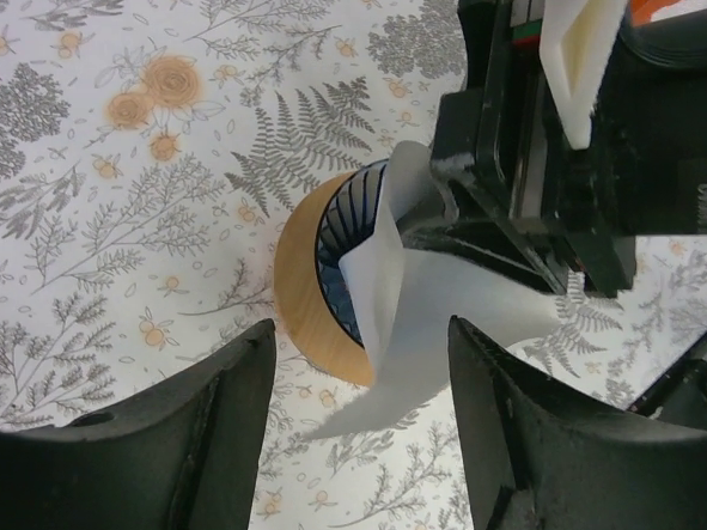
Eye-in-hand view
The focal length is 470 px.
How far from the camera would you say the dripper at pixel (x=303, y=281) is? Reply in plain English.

About 23.5 centimetres.

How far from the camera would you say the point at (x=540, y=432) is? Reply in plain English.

About 7.2 centimetres.

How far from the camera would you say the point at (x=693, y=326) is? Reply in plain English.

About 48.4 centimetres.

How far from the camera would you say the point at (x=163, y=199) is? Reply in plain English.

About 36.7 centimetres.

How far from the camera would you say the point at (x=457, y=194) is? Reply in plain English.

About 11.9 centimetres.

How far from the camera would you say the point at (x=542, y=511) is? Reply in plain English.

About 7.0 centimetres.

